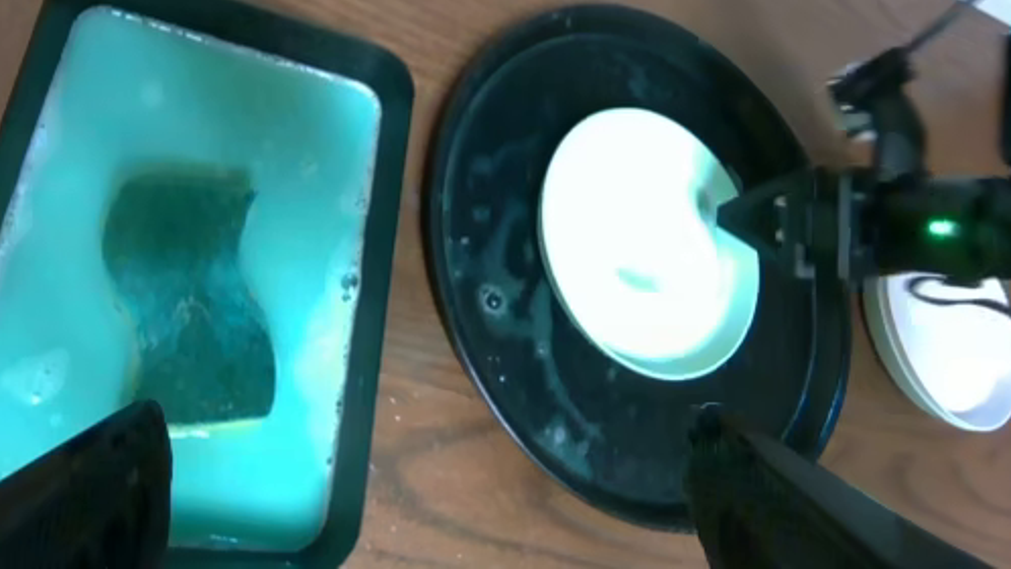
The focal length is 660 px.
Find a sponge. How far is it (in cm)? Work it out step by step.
Position in the image: (189, 295)
Endpoints: (171, 174), (203, 421)
Size in pixels = √((203 − 171)² + (421 − 174)²) = 249 px
Actual size ≈ 12.4 cm
Depth = focal length × actual size / size in pixels = 660 × 12.4 / 249 = 32.9 cm
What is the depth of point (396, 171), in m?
0.387
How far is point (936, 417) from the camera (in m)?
0.526
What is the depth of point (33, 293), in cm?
30.0
